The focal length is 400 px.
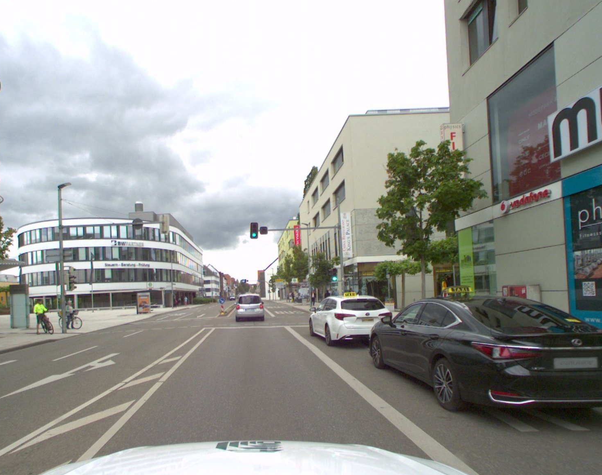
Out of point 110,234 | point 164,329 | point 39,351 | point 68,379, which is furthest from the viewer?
point 110,234

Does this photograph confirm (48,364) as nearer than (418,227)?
Yes

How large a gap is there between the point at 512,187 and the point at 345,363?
1020 cm

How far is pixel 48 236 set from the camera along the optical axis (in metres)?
62.3

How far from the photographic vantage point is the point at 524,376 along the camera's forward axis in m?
4.42

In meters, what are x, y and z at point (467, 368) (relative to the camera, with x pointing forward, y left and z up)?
(4.81, -1.91, -1.53)

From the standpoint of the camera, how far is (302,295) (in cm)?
4259

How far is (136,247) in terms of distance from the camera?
66086mm

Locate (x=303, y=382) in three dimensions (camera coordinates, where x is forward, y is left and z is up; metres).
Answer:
(6.59, -0.02, -2.45)

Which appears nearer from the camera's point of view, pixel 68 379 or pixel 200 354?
pixel 68 379

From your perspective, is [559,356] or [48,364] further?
[48,364]

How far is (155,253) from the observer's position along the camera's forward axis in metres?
72.8

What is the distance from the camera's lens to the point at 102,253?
66952 millimetres

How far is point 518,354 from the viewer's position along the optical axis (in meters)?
4.53

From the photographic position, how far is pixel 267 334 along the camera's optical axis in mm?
14619

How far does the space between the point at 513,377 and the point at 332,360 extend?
477 centimetres

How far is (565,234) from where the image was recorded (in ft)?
38.8

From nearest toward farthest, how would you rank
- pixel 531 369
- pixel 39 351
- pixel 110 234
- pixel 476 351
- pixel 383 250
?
pixel 531 369, pixel 476 351, pixel 39 351, pixel 383 250, pixel 110 234

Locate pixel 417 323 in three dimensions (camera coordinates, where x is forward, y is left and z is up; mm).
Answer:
(6498, -1791, -1370)

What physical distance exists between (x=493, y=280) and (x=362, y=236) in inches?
654

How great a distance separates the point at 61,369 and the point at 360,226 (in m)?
26.6

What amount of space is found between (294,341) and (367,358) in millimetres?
3596

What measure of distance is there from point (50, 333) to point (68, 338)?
3033 millimetres
